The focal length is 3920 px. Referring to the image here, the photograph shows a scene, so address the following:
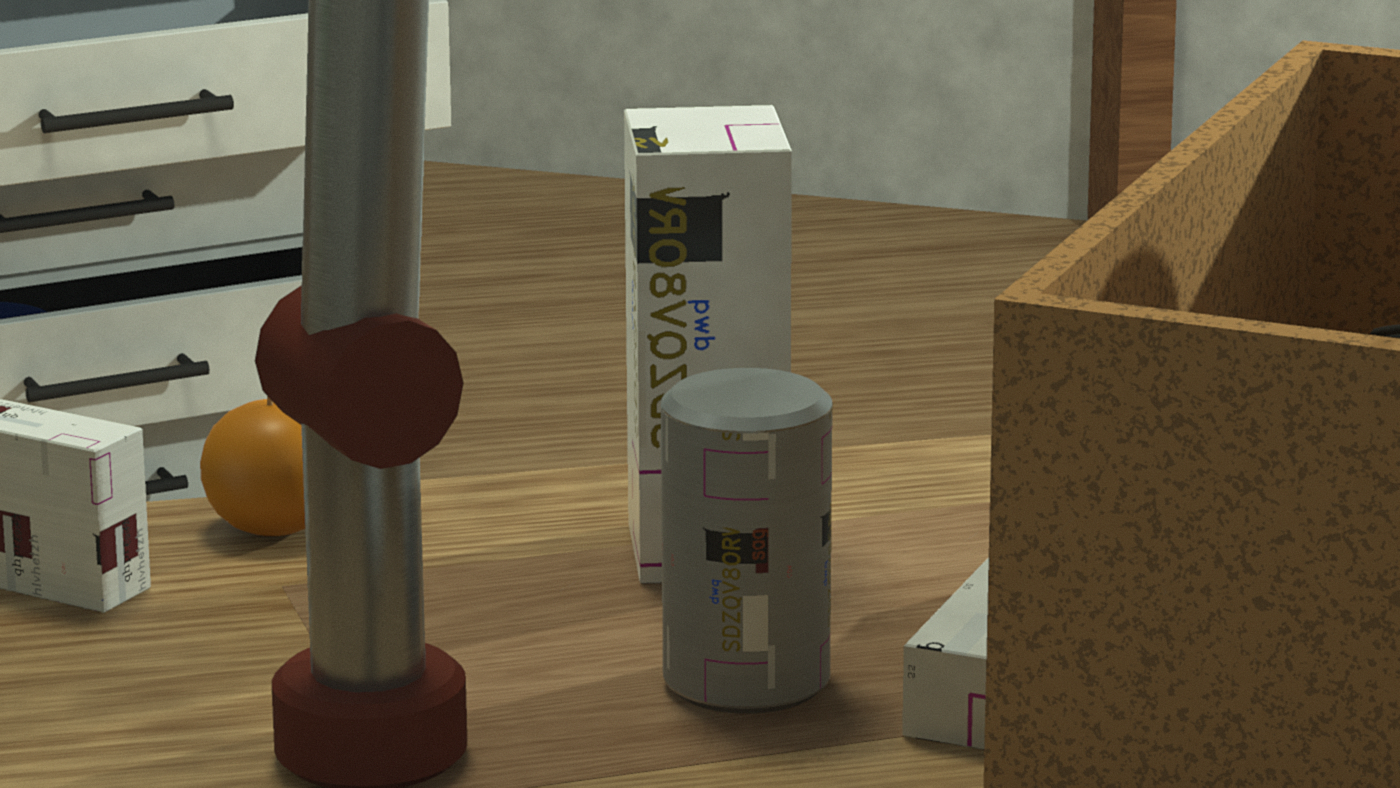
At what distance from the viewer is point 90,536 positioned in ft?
5.285

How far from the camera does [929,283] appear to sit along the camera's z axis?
4123 mm

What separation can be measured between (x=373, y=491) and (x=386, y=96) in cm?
14.8

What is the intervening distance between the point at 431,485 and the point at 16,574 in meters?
0.209

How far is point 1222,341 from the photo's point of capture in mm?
1270

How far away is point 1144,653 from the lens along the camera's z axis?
1316mm

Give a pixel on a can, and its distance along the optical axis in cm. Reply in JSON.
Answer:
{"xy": [746, 539], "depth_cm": 149.3}

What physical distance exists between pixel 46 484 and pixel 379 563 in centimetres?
23.3

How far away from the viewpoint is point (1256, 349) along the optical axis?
1266 mm

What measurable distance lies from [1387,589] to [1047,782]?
145 millimetres

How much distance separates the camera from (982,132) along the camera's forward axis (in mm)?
4345

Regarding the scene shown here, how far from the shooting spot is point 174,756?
1.486 m

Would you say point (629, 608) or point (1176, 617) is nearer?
point (1176, 617)

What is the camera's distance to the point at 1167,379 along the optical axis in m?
1.282

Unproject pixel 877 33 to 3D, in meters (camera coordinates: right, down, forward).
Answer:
(0.197, -0.400, 4.347)

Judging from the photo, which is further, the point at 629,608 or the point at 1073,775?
the point at 629,608

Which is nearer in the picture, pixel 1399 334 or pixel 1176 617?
pixel 1176 617

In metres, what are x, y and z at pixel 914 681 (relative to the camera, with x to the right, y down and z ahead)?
(0.082, 0.109, 1.490)
